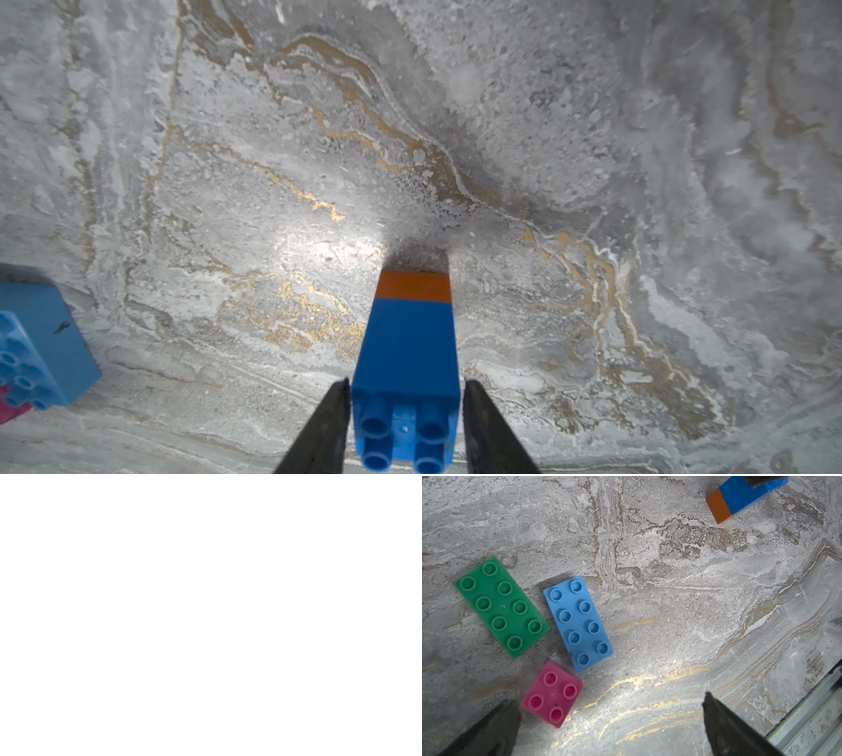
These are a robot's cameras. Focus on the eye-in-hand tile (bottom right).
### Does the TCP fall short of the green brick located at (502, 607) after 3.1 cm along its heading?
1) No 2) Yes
2)

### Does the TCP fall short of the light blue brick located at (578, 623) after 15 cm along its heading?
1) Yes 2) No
2)

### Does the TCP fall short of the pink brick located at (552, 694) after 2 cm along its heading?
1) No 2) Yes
2)

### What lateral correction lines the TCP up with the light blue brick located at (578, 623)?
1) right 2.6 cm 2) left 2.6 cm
2)

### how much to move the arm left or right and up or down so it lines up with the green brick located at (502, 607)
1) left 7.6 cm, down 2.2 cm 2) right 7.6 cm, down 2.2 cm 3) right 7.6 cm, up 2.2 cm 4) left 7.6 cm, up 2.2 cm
4)

